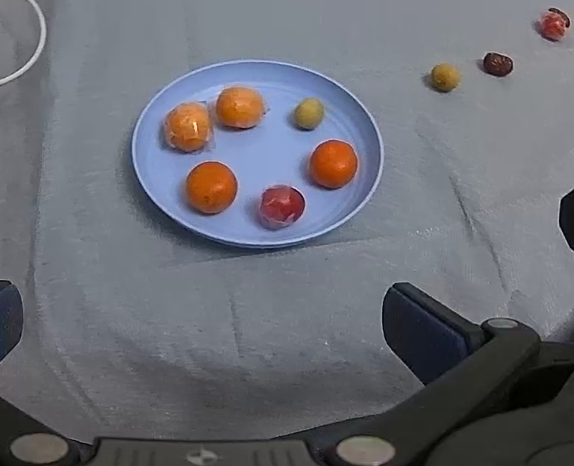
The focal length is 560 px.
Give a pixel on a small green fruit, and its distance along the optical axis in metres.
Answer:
[307,112], 0.462 metres

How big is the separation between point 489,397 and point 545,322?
1.140 feet

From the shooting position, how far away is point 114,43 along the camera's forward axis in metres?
0.534

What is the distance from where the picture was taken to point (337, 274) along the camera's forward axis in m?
0.399

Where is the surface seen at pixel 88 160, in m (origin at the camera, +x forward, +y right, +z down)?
(0.441, -0.166, -0.059)

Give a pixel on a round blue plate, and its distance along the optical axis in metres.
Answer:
[342,103], 0.472 metres

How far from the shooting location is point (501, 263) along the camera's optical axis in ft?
1.332

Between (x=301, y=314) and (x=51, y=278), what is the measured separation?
18.0 centimetres

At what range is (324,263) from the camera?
40.3 centimetres

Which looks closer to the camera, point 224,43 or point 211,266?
point 211,266

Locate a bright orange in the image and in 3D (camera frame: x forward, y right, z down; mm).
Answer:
(333,164), at (425, 36, -52)

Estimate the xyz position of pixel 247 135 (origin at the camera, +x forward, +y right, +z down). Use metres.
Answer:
(0.460, -0.033, -0.082)

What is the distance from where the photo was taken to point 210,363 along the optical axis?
0.359 meters

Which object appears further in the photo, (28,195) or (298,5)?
(298,5)

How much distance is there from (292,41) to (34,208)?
31.2 centimetres

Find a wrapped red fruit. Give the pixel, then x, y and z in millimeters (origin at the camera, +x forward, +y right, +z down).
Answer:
[281, 205], at (399, -4, -19)

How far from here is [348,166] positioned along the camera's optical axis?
0.427 meters

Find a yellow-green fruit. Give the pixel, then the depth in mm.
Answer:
(445,77), 509 mm

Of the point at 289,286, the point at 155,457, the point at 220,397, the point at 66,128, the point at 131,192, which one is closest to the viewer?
the point at 155,457

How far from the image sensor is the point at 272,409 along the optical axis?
34.7 cm

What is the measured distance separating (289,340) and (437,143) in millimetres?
223

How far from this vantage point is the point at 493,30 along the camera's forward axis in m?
0.581
